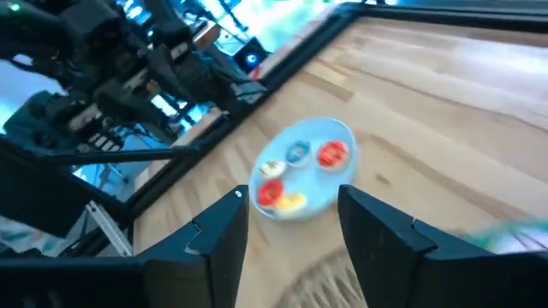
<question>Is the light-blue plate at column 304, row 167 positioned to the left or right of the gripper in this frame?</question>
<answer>For alignment with the light-blue plate at column 304, row 167, the direction of travel is right.</answer>
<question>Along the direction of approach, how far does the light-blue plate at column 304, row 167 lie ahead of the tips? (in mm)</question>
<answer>Only counting the approach direction, the light-blue plate at column 304, row 167 is forward of the fingertip plane by 313 mm.</answer>
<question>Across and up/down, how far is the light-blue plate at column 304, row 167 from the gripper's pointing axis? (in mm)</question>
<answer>The in-plane displacement from the gripper axis to the light-blue plate at column 304, row 167 amounts to 41 mm right and 122 mm down.</answer>
